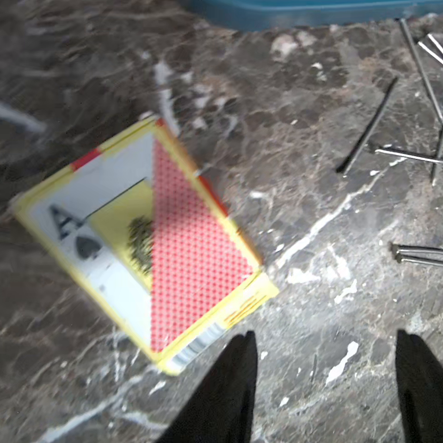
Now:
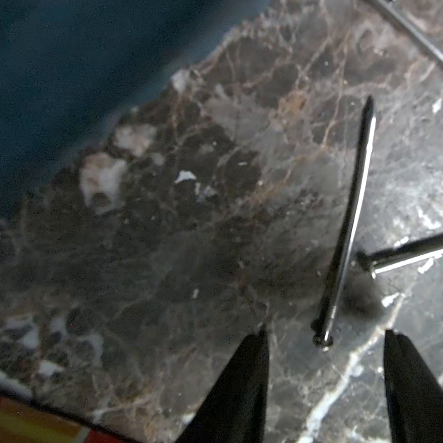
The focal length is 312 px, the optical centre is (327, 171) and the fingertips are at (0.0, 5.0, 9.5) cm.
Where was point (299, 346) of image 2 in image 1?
[327, 177]
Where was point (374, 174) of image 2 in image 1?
[387, 108]
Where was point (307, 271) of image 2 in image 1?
[346, 138]
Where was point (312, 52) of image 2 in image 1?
[382, 48]
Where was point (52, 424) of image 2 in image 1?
[184, 156]
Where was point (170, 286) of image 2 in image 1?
[285, 111]
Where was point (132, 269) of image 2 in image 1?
[273, 94]
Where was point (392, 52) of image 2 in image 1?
[408, 65]
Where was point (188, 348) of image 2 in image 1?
[276, 150]
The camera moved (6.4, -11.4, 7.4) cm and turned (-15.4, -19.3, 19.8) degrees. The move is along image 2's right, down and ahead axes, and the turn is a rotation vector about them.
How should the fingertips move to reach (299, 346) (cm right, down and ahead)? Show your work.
Same point in image 1: (327, 177)
Lens distortion: small
With the camera's turn undone = (327, 177) rotated by (15.4, 19.3, -19.8) degrees = (423, 70)
Disparity in y = 70 - 346 = -276 px
Pixels from centre = 70 - 171 = -101 px
Depth = (focal length * move down - pixels from centre * move ahead) / disparity = (312 * (-11.4) - (-101) * 7.4) / (-276) = (-3556.8 - (-747.4)) / (-276) = -2809.4 / (-276) = 10.2 cm
Right of the camera ≈ -0.9 cm
Down from the camera ≈ 5.4 cm
From the fingertips = (right, down, depth) - fingertips = (-0.9, 5.4, 10.2) - (0.0, 5.0, 9.5) = (-0.9, 0.4, 0.7) cm
Is that point where the fingertips would close? yes
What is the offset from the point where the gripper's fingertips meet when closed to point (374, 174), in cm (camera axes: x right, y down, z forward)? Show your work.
Same point in image 1: (387, 108)
Lens distortion: small
With the camera's turn undone = (387, 108) rotated by (15.4, 19.3, -19.8) degrees = (471, -44)
Disparity in y = -44 - 174 = -218 px
Pixels from centre = -44 - 171 = -215 px
Depth = (focal length * move down - pixels from centre * move ahead) / disparity = (312 * (-11.4) - (-215) * 7.4) / (-218) = (-3556.8 - (-1591)) / (-218) = -1965.8 / (-218) = 9.0 cm
Right of the camera = (x - centre x) * depth / focal length = (374 - 327) * 9.0 / 312 = 1.4 cm
Down from the camera = (y - centre y) * depth / focal length = (174 - 171) * 9.0 / 312 = 0.1 cm
From the fingertips = (right, down, depth) - fingertips = (1.4, 0.1, 9.0) - (0.0, 5.0, 9.5) = (1.4, -4.9, -0.5) cm
Is that point where the fingertips would close? no
